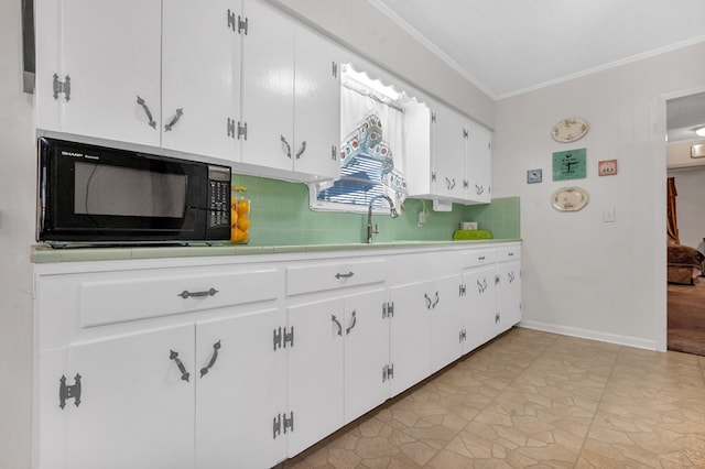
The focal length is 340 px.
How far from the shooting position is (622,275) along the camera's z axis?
9.95 ft

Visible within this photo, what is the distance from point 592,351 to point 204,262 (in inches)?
125

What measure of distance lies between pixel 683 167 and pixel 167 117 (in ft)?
29.2

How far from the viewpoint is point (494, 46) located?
9.03ft

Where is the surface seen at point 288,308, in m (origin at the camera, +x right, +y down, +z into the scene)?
(-0.27, 0.31, 1.41)

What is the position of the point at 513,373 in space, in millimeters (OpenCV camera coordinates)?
(1150, 993, 2424)

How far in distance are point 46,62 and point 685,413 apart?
3.33m

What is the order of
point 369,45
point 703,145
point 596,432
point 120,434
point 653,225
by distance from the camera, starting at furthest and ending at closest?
point 703,145, point 653,225, point 369,45, point 596,432, point 120,434

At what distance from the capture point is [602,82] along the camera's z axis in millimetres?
3137

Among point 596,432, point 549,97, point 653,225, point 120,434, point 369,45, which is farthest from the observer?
point 549,97

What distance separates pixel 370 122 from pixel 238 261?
1.76 metres

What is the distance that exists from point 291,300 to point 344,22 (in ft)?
5.29

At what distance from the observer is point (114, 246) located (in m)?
1.12

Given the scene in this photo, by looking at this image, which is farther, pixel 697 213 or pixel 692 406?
pixel 697 213

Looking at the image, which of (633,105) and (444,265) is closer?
(444,265)

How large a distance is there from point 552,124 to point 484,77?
2.76 ft

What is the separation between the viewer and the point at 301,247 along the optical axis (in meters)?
1.44

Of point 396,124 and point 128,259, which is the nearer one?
point 128,259

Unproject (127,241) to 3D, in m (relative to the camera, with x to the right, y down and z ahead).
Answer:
(-0.74, 0.02, 1.12)

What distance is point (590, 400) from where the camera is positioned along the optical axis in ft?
6.71

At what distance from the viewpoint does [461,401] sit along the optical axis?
6.66ft

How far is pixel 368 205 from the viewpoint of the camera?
2.68 m

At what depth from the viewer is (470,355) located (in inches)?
110
